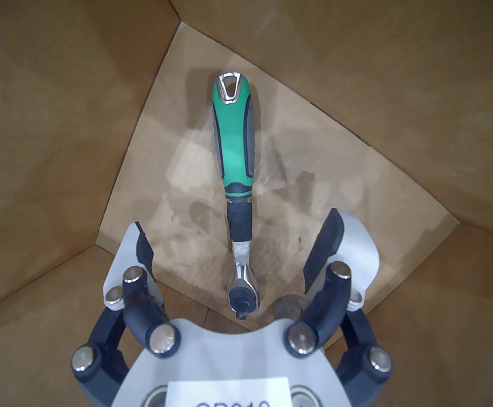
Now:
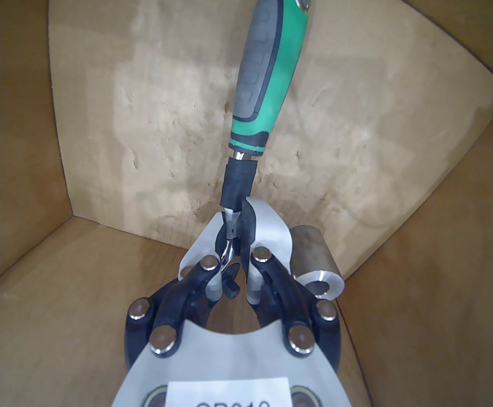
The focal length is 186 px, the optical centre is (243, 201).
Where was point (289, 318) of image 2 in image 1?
on the gripper
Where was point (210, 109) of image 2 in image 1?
hidden
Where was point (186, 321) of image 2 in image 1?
on the gripper
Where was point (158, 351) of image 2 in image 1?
on the gripper
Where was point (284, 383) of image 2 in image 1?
on the gripper
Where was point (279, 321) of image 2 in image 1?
on the gripper
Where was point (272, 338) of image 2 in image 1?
on the gripper
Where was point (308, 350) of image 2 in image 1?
on the gripper
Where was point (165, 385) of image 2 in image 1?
on the gripper
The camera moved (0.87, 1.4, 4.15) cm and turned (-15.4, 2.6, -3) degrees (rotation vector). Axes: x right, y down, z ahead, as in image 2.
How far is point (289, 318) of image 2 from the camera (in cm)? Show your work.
Match in image 1: it moves with the camera, so can't triangulate
Estimated depth ≈ 6.5 cm
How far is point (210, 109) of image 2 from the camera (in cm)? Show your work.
Match in image 1: hidden, so can't triangulate
Estimated depth ≈ 13.2 cm
